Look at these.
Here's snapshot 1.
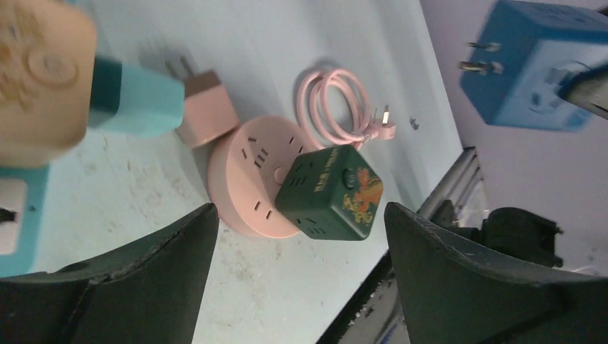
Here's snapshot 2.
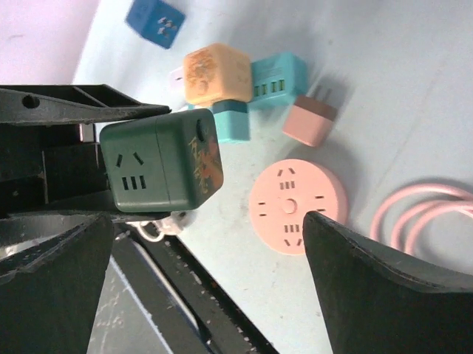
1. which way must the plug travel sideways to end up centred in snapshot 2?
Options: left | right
left
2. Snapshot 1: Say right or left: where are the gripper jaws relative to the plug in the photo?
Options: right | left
right
